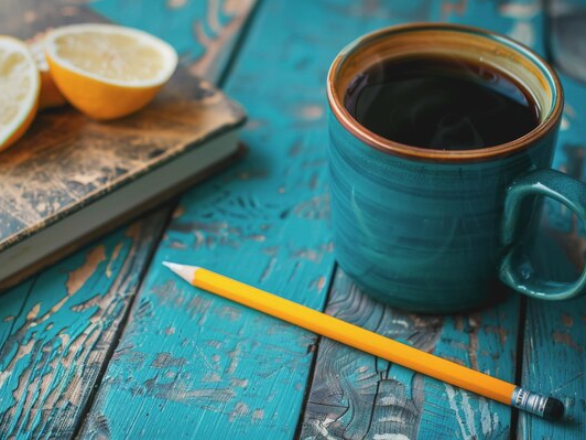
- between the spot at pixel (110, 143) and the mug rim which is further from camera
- the spot at pixel (110, 143)
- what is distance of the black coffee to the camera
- 17.8 inches
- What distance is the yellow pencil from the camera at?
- 17.5 inches
